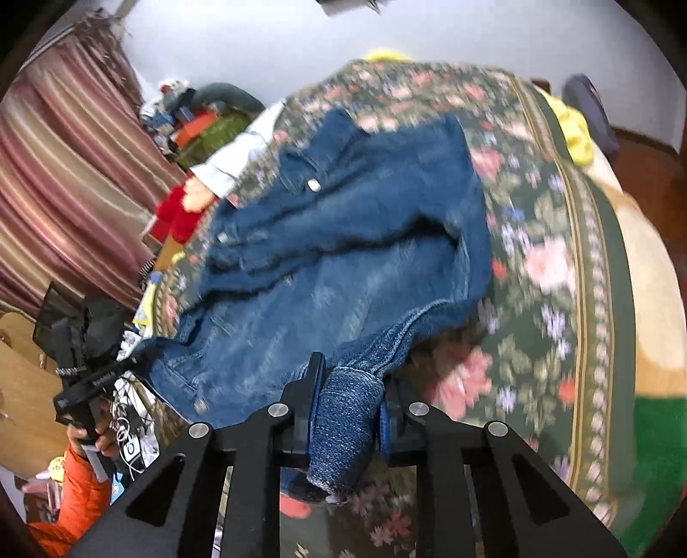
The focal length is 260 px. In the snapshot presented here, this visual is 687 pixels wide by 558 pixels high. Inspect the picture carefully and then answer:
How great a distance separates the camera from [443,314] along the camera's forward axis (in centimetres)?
13.5

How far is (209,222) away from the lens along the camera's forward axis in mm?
510

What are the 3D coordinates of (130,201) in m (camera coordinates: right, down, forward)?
(-1.494, -0.607, 1.289)

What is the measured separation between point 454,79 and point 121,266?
1.953m

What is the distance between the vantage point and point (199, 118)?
1183 millimetres

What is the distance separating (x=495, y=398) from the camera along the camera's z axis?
14.1 cm

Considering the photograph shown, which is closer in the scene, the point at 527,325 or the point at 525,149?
the point at 527,325

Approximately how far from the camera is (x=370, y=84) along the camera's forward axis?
0.566 meters

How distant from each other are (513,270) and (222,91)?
181.4cm

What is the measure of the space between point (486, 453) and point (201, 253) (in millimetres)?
534

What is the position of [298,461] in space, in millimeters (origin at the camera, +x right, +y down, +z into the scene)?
(-14, 51, 66)

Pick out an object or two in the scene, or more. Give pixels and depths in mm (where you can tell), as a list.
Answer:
- denim jacket (344,223)
- orange sleeve (73,498)
- floral blanket (554,258): 190 mm

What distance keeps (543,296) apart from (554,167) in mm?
172

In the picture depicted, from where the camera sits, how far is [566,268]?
179 mm

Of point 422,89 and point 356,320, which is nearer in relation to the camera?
point 356,320

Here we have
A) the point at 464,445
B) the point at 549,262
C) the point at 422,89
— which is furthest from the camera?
the point at 422,89

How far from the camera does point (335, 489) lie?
6.8cm

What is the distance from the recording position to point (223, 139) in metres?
1.353
